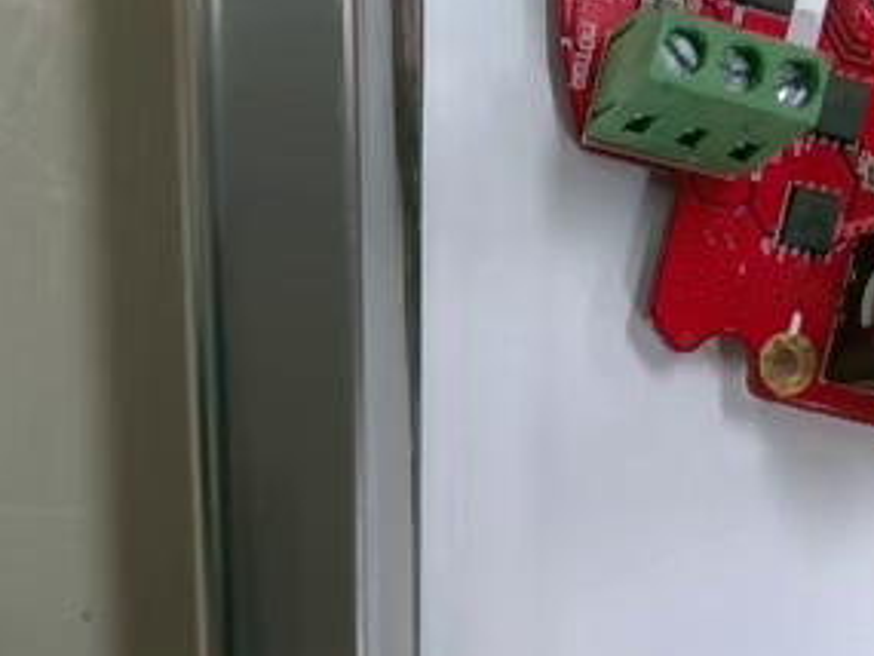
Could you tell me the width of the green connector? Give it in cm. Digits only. 1.9
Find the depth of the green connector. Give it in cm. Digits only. 9.9
